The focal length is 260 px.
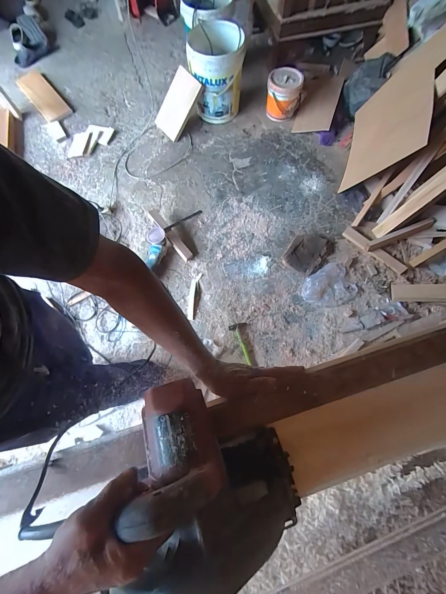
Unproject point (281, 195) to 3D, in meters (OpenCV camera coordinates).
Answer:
(0.326, -0.568, 1.441)

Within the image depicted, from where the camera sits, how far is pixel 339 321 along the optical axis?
1.208 m

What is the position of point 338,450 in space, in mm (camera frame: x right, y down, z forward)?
(178, 237, 401)

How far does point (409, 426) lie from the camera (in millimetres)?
421

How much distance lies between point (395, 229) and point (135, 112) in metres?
1.674

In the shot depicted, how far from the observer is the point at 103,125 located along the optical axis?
1.608 m

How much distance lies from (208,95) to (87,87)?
0.852 meters

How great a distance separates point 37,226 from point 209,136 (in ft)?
5.347

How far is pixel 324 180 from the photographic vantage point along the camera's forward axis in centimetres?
146.7

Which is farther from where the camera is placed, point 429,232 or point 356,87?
point 356,87

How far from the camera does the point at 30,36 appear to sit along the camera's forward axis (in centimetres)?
176.6

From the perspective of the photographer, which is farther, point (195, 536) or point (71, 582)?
point (195, 536)

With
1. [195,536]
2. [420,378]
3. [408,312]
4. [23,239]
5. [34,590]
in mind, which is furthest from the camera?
[408,312]

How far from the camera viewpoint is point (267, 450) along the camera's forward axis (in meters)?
0.387

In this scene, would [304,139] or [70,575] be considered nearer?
[70,575]

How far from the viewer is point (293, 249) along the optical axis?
132.2cm

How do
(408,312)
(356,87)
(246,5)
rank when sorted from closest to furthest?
(408,312) → (356,87) → (246,5)

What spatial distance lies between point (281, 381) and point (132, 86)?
7.029ft

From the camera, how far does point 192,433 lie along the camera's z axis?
0.337m

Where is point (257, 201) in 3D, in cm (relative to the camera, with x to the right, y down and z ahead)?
(19.0, -53.0, 143.8)

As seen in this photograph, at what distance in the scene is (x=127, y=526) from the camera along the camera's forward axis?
0.237m

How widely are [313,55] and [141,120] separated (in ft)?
4.261

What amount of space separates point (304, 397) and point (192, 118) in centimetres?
183.5
